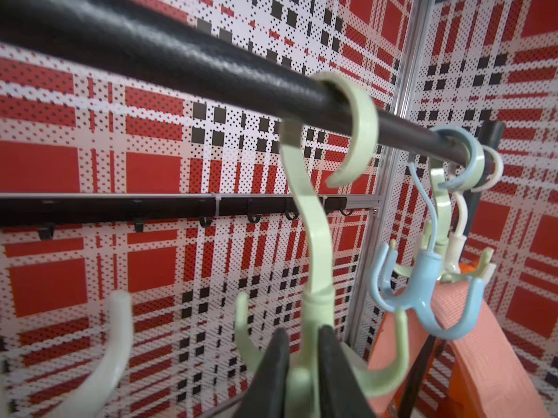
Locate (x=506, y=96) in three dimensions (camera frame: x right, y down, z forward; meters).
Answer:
(0.463, -0.215, 0.432)

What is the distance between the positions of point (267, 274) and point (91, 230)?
0.32m

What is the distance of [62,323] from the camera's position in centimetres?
36.2

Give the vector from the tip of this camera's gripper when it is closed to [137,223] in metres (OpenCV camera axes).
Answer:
(-0.185, -0.033, 0.221)

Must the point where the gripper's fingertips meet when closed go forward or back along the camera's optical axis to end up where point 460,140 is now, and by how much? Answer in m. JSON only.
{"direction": "forward", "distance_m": 0.059}

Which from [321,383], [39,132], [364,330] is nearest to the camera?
[321,383]

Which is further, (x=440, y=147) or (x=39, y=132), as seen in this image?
(x=39, y=132)

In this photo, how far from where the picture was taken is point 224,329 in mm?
531

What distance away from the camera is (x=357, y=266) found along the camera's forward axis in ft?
2.36

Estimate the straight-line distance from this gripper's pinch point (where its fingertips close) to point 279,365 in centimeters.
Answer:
2.2

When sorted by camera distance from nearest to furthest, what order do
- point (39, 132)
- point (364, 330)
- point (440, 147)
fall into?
point (440, 147) < point (39, 132) < point (364, 330)

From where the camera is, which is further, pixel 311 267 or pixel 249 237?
pixel 249 237

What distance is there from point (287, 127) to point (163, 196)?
1.004 feet

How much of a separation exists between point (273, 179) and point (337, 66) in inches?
10.16

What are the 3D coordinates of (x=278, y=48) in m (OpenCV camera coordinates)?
(0.001, -0.255, 0.399)

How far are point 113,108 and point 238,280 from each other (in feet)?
1.14

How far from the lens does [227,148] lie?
1.317 ft

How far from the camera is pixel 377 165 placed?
2.051 feet

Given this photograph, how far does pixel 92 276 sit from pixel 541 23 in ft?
2.81

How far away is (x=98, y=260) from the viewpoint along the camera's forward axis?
0.36 m

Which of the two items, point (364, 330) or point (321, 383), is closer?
point (321, 383)

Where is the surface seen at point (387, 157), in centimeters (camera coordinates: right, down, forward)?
(30.2, -13.2, 62.2)

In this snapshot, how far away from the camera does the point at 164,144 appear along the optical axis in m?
0.35

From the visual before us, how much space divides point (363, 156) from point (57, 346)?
490 millimetres

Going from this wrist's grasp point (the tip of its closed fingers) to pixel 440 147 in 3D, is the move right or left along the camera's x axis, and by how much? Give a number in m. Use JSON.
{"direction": "right", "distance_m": 0.098}

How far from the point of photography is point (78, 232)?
33.5cm

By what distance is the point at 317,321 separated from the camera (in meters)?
0.09
